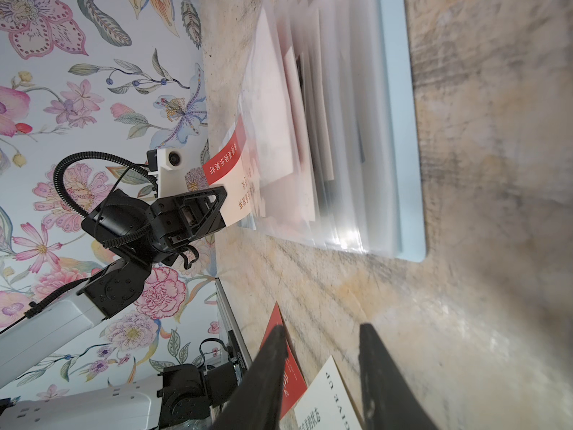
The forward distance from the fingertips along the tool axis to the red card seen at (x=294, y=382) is 9.7 cm.
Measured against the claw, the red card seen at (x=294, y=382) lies left.
